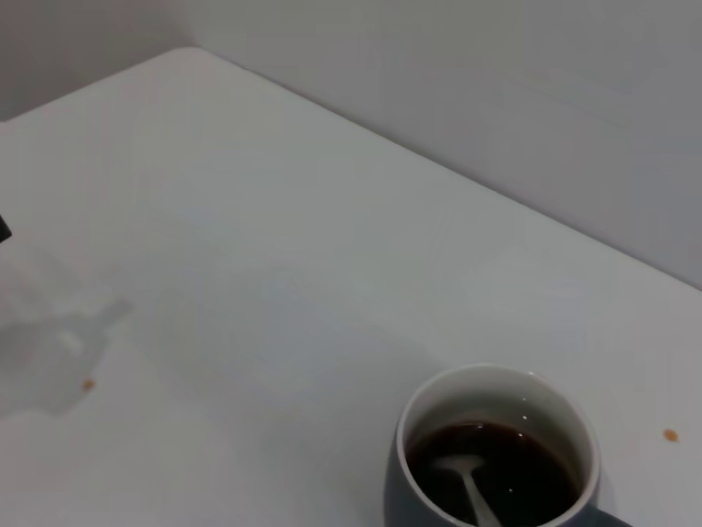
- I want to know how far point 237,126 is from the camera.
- It's 59.6 cm away.
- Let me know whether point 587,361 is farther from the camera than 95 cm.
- no
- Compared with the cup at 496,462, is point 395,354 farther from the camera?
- yes
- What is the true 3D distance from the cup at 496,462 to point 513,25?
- About 25.9 cm apart.
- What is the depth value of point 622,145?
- The depth is 40.9 cm.
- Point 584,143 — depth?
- It's about 42.8 cm away.
